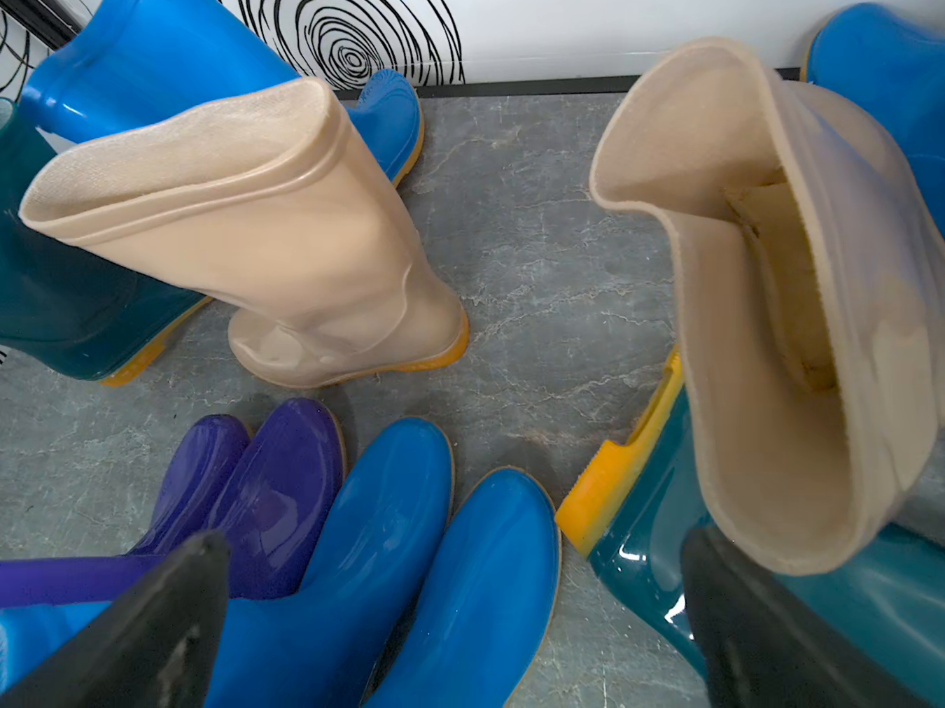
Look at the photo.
Question: Suppose the image were accidentally flipped horizontally. Would the tan boot at (x=863, y=362) then show up to the right or left of the glossy purple rubber boot at (x=270, y=511)?
Answer: Left.

Question: Of the left or right border of the picture, which does the glossy purple rubber boot at (x=270, y=511) sit away from?
Answer: Right.

Question: If you slide a sheet of paper up over the printed photo from its bottom edge, which of the glossy purple rubber boot at (x=270, y=511) or the tan boot at (x=863, y=362) gets hidden first?
Answer: The glossy purple rubber boot.

